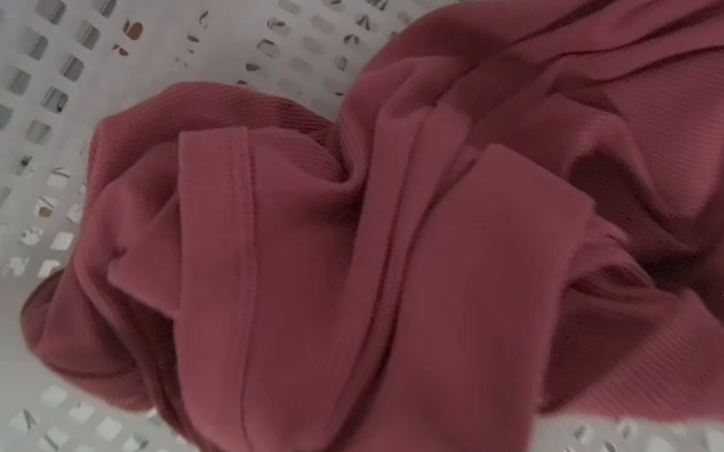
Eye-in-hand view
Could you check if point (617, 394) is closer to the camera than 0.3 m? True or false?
True.

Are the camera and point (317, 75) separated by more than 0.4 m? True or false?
False.

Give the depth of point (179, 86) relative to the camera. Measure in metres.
Roughly 0.152 m.

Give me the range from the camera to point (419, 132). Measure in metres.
Roughly 0.128 m.

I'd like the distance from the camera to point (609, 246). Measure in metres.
Roughly 0.133 m.

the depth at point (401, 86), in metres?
Roughly 0.150 m.

